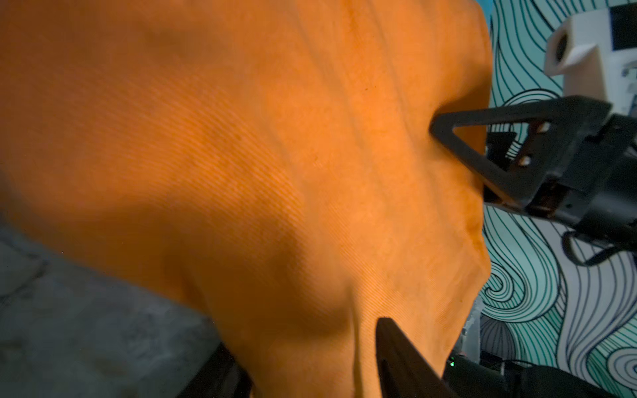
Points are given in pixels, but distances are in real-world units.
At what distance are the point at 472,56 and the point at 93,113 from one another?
9.01 inches

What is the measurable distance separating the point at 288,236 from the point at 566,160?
186 mm

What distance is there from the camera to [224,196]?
2.50 inches

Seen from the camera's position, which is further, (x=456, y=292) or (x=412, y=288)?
(x=456, y=292)

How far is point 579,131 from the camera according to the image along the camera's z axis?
0.452ft

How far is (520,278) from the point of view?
1.561 ft

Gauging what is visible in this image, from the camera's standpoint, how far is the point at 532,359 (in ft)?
1.666

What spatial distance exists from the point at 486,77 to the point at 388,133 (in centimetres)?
13.3

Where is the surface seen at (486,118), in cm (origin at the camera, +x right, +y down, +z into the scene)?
(11.9, -5.4, 15.4)

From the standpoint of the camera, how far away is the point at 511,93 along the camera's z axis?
0.403m

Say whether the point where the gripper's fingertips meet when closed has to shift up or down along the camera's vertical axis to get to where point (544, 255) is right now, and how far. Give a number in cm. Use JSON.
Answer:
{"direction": "down", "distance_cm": 5.1}

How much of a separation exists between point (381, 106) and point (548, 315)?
630mm

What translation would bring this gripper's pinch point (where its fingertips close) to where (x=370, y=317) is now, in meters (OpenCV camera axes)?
(0.025, -0.001, 0.007)

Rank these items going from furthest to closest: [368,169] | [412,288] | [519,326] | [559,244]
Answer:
[519,326] > [559,244] > [412,288] > [368,169]

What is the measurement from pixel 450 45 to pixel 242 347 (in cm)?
20.7

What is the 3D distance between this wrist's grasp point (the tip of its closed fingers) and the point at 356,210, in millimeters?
51

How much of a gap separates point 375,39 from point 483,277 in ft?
0.723

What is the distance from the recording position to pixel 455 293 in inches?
7.31

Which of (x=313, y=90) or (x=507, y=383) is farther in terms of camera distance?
(x=507, y=383)

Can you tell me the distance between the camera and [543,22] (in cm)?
36.0

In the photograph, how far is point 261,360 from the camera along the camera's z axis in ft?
0.229

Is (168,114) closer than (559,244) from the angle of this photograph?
Yes

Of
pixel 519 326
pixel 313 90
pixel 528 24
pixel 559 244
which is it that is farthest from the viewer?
pixel 519 326

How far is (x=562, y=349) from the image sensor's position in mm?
465

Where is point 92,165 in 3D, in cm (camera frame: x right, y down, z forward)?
(-5.1, -0.8, 5.1)

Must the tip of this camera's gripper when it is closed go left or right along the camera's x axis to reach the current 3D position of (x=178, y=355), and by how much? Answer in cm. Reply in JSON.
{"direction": "left", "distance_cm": 4.7}

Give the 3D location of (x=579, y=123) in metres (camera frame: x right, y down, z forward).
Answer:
(0.162, -0.045, 0.137)
